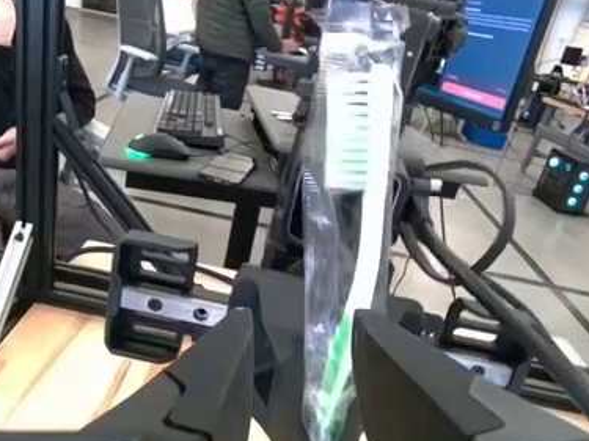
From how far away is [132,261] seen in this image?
21.4 cm

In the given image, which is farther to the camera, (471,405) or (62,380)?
(62,380)

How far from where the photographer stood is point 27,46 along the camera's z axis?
1.578 ft

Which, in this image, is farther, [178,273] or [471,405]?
[178,273]

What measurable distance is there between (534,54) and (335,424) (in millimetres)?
822

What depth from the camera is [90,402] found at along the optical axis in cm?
48.2

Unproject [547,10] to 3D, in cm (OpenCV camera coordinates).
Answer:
(37.3, -31.1, 79.8)

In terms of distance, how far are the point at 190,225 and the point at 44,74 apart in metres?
2.368

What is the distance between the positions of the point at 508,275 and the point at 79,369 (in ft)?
10.487

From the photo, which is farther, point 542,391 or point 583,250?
point 583,250

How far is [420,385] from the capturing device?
0.071 meters

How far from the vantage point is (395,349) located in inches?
3.29

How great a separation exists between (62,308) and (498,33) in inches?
30.90

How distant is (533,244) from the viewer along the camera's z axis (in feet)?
12.800

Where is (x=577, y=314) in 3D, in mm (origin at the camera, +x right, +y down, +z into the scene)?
(1597, 538, 2998)

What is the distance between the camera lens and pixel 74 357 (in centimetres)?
53.2

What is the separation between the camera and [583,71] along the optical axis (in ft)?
18.195

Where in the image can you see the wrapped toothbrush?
(336, 240)
